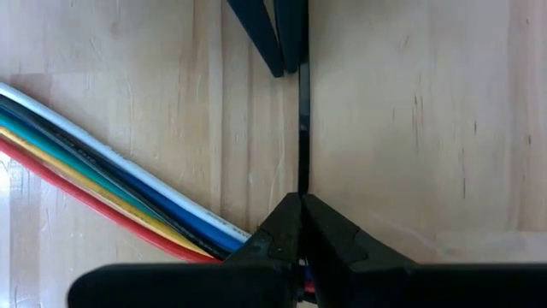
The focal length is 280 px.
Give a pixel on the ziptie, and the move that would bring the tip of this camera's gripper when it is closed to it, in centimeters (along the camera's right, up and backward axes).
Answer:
(302,136), offset (0.1, 2.7, -0.4)

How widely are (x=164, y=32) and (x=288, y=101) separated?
0.06m

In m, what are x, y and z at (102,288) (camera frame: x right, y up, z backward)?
(-0.022, -0.017, -0.035)

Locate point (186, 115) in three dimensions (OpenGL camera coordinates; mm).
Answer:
(-38, 18, -117)

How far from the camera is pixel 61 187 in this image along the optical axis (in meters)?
0.12

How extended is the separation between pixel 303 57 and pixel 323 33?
1.3 cm

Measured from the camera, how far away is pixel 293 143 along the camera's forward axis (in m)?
0.11

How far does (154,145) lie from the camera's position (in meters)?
0.12

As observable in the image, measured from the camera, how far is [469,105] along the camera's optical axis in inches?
4.34

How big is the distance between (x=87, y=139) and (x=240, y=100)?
0.07 m

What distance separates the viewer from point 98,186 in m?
0.12

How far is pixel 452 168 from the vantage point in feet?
0.36

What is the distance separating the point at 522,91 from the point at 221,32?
0.408 ft

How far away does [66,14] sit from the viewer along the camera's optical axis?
0.398 feet

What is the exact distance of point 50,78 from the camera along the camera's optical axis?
121mm
